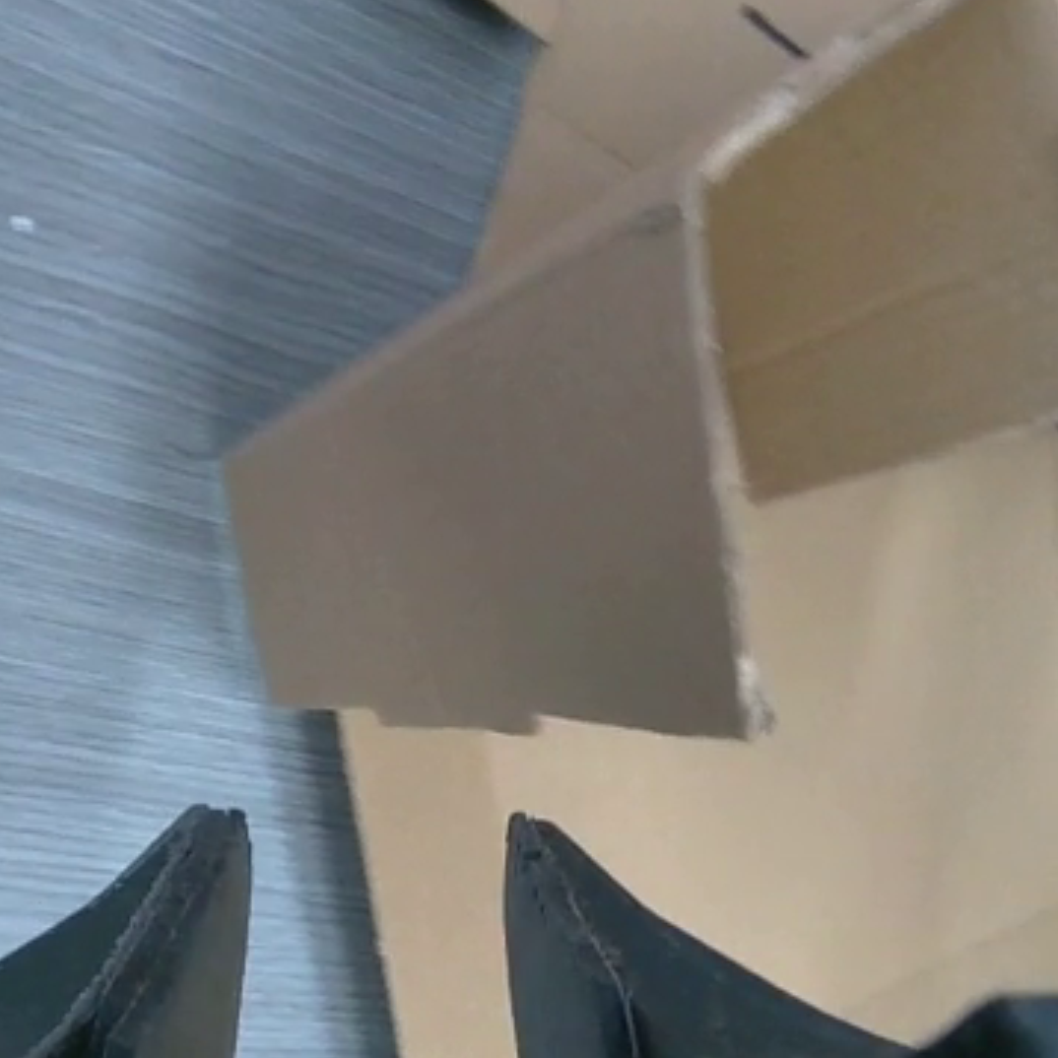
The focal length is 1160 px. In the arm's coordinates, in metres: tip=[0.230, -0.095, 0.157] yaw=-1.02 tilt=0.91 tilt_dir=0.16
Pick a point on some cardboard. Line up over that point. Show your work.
Cardboard: at (932, 249)
Spot straight below the gripper: (109, 743)
Offset right in the picture ≈ 0.073 m
Offset up in the picture ≈ 0.078 m
Picture right, in the arm's axes = (cos(yaw), sin(yaw)) = (cos(-1.02), sin(-1.02)) = (0.523, -0.852)
Picture up, in the arm's axes = (-sin(yaw), cos(yaw)) = (0.852, 0.523)
Move = offset right · picture right + offset up · picture up = 0.073 · (0.523, -0.852) + 0.078 · (0.852, 0.523) = (0.105, -0.021) m
Goal = tip + move = (0.230, -0.095) + (0.105, -0.021) = (0.335, -0.116) m
Length of the move = √(0.105² + (-0.021)²) = 0.107 m
Already lined up (within 0.02 m)? 0.107 ≥ 0.02, so no
